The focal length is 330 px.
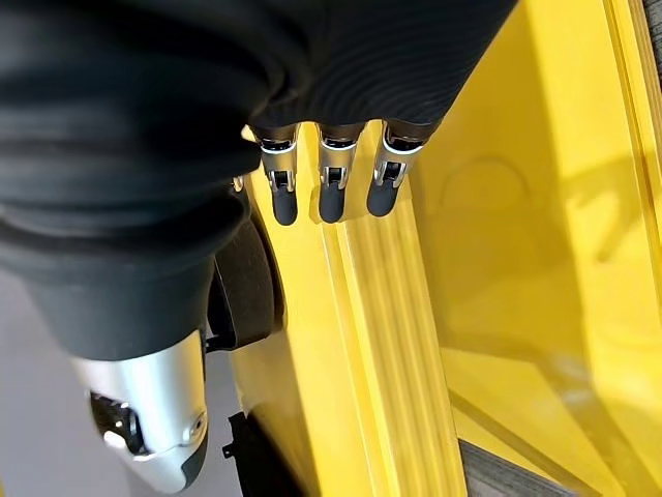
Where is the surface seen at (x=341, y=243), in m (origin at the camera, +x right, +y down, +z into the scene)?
(0.013, -0.010, 0.155)

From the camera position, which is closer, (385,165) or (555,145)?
(385,165)

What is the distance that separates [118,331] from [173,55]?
0.048 m

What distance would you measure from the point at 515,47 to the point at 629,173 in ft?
0.563

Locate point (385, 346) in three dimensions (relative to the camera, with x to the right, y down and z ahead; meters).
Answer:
(0.033, 0.038, 0.153)

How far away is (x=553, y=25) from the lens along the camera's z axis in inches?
11.94

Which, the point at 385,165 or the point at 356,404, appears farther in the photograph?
the point at 356,404

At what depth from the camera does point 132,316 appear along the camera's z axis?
2.40 inches

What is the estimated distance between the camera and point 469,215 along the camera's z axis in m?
0.441

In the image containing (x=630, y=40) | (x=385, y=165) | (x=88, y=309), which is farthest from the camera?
(x=630, y=40)

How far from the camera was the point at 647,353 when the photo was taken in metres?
0.293

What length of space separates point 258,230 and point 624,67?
331 millimetres

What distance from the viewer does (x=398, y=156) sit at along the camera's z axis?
0.119 m

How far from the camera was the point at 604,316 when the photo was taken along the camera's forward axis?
32.0 cm

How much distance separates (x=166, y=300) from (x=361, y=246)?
102 millimetres

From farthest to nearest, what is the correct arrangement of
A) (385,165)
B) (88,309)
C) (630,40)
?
1. (630,40)
2. (385,165)
3. (88,309)

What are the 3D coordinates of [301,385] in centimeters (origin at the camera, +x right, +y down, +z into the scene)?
(-1.1, 9.9, 26.7)

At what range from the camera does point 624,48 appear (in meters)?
0.260

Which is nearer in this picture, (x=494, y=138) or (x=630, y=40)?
(x=630, y=40)

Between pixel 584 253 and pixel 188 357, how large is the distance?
0.390m

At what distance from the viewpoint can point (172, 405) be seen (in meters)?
0.076

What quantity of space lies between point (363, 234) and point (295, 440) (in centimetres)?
25.3

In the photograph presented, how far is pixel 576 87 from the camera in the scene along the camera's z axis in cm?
30.0
